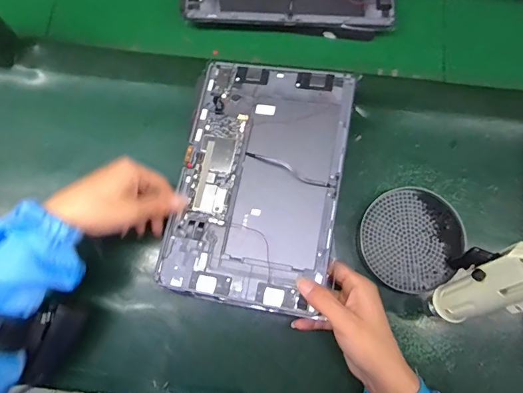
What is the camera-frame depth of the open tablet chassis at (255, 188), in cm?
43.1
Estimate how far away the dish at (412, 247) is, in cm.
46.2
